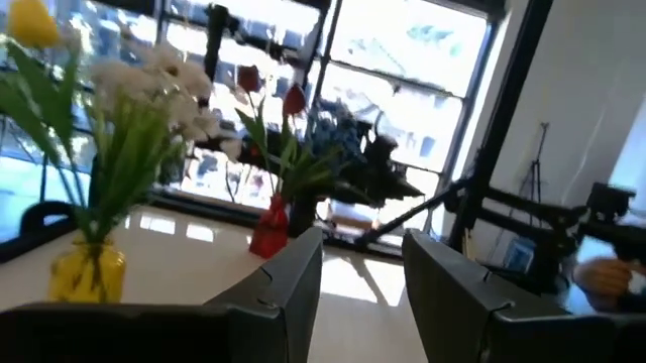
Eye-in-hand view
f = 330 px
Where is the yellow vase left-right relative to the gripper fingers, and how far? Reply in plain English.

For the fingers to line up with the yellow vase, the hand should shift 0.235 m left.

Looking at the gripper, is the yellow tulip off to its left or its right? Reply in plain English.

Horizontally, the yellow tulip is offset from the gripper to the left.

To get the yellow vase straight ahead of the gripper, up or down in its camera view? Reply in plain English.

For the fingers to point right at the yellow vase, the wrist-cam view says move down.

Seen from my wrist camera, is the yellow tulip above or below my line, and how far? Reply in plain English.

In end-effector coordinates, the vertical delta from the gripper's pointing axis to the yellow tulip is 0.086 m up.

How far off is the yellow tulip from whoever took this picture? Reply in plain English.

Relative to the camera, the yellow tulip sits at a depth of 0.284 m.

